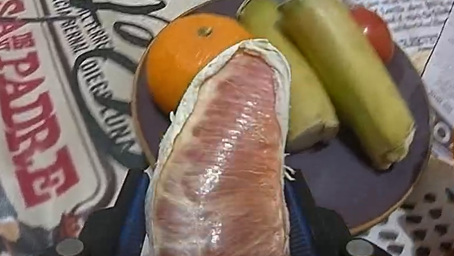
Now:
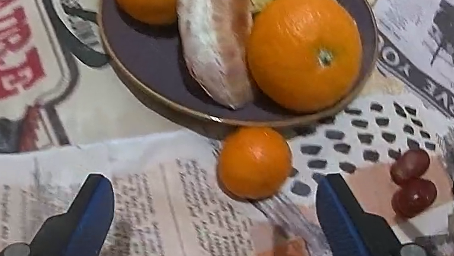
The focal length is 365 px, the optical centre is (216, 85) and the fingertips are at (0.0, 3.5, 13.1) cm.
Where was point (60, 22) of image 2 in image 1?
[90, 113]
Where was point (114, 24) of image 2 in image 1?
[151, 121]
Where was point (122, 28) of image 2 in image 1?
[161, 127]
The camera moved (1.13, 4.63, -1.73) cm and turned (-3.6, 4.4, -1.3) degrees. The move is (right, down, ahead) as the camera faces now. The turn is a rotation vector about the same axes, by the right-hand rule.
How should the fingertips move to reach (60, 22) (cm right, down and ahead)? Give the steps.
In image 1: (90, 113)
Lens distortion: too large to triangulate
Depth ≈ 23.1 cm
Right of the camera ≈ -10.7 cm
Down from the camera ≈ -4.3 cm
From the fingertips = (right, down, depth) - fingertips = (-10.7, -4.3, 23.1) - (0.0, 3.5, 13.1) = (-10.7, -7.8, 10.0) cm
Between the fingers? no
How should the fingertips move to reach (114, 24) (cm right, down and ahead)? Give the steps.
In image 1: (151, 121)
Lens distortion: small
With the camera's turn undone = (151, 121) rotated by (3.6, -4.4, 1.3) degrees = (121, 97)
Shift in y = 97 - 24 = 73 px
Pixels from centre = 97 - 85 = 12 px
Depth = (focal length · move down - pixels from centre · move ahead) / shift = (365 · 4.63 - 12 · (-1.73)) / 73 = (1689.95 - (-20.76)) / 73 = 1710.71 / 73 = 23.4 cm
Right of the camera ≈ -6.8 cm
Down from the camera ≈ -4.1 cm
From the fingertips = (right, down, depth) - fingertips = (-6.8, -4.1, 23.4) - (0.0, 3.5, 13.1) = (-6.8, -7.6, 10.3) cm
Between the fingers? no
